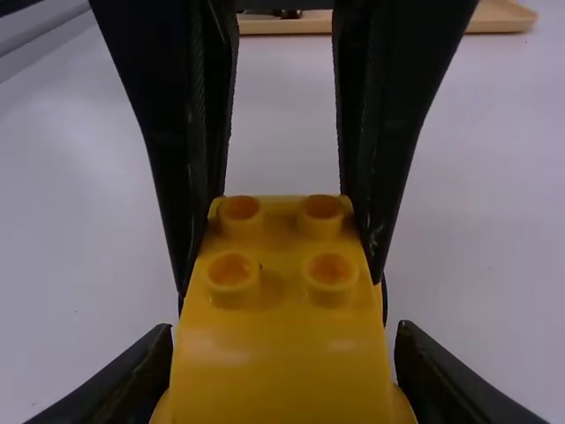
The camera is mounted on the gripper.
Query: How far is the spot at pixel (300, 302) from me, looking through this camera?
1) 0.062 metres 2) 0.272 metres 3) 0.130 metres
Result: 1) 0.062 metres
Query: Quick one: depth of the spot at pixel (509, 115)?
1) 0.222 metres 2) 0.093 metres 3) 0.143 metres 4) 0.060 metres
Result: 1) 0.222 metres
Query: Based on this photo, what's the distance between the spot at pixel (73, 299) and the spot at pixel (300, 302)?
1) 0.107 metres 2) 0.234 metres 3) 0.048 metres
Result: 1) 0.107 metres
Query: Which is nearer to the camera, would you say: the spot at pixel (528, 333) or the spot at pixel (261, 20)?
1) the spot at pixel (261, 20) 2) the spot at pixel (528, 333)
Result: 2) the spot at pixel (528, 333)
